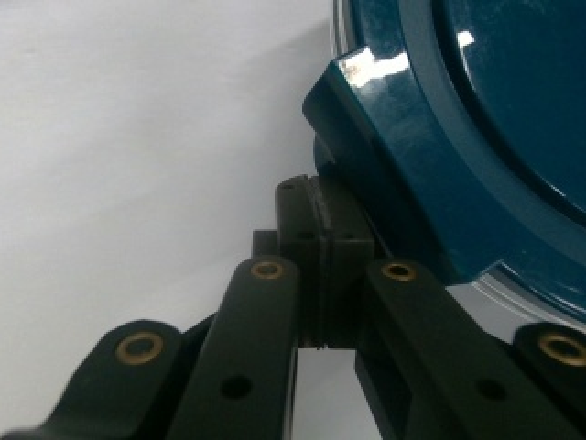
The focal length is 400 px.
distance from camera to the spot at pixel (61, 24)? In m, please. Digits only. 0.133
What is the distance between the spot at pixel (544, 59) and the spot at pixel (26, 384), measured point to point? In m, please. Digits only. 0.159
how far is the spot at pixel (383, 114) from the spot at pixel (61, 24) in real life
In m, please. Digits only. 0.118
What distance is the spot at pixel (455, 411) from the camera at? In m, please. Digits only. 0.048
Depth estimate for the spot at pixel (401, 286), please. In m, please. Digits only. 0.075
